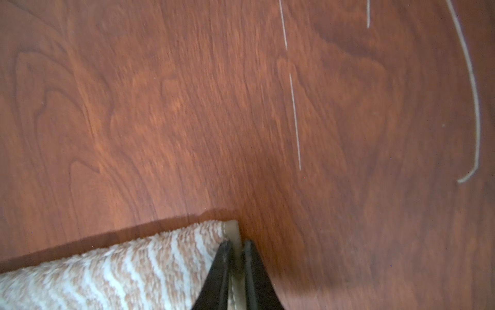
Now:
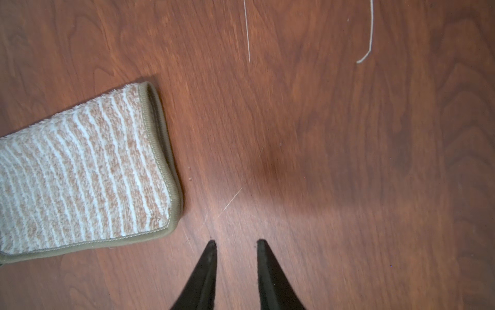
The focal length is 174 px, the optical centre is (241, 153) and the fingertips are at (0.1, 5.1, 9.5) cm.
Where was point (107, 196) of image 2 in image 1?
out of view
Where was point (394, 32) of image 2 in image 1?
out of view
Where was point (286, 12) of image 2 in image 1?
[352, 108]
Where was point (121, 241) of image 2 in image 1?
out of view
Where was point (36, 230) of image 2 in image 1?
out of view
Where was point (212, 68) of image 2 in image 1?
[245, 173]
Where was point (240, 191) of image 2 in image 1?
out of view
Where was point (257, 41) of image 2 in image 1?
[311, 143]
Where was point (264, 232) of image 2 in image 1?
out of view
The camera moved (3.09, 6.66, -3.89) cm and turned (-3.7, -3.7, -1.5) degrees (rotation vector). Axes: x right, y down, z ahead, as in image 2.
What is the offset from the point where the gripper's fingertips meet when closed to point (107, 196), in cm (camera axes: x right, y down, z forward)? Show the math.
In image 1: out of view, so can't triangulate
Depth ≈ 16.3 cm
Right of the camera ≈ -12.5 cm
Down from the camera ≈ 3.8 cm
From the fingertips = (right, down, depth) - fingertips = (-12.5, 3.8, 16.3) - (0.1, 5.1, 9.5) = (-12.6, -1.3, 6.8) cm
Between the fingers? no
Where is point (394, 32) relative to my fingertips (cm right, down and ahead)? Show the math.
In image 1: out of view, so can't triangulate
Depth ≈ 11.0 cm
Right of the camera ≈ 9.8 cm
Down from the camera ≈ -7.1 cm
From the fingertips = (right, down, depth) - fingertips = (9.8, -7.1, 11.0) - (0.1, 5.1, 9.5) = (9.7, -12.2, 1.5) cm
Between the fingers? no
